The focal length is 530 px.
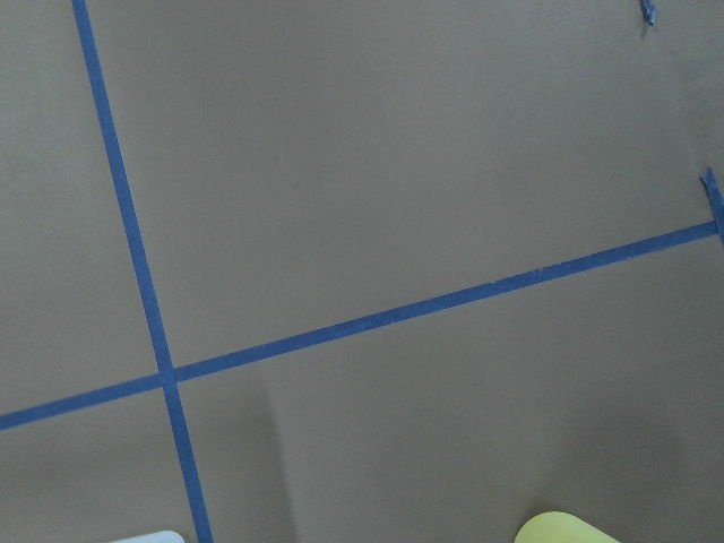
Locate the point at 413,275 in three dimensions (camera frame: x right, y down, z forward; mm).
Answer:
(35, 1, 367)

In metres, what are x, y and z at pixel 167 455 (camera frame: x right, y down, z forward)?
(-0.132, 0.123, 0.358)

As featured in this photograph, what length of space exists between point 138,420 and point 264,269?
134 mm

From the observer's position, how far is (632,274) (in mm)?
364

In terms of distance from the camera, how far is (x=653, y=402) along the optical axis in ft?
1.17

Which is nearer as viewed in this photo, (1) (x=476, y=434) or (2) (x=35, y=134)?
(1) (x=476, y=434)

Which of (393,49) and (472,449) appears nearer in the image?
(472,449)

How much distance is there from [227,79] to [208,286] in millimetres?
151

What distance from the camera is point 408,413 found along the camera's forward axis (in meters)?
0.36

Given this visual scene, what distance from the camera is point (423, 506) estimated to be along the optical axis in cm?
35.2

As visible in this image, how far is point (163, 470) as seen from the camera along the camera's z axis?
0.36 m

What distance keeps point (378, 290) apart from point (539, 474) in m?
0.16

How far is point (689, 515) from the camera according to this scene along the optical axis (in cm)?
34.8

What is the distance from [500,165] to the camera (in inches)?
14.67

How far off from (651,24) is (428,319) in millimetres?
267

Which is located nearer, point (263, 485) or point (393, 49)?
point (263, 485)

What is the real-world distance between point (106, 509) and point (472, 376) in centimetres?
26.4

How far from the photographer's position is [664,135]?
1.222ft

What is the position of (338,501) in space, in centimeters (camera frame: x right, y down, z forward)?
(-1.6, 15.2, 35.3)

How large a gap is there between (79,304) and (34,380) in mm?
60

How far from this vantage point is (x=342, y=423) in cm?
35.8
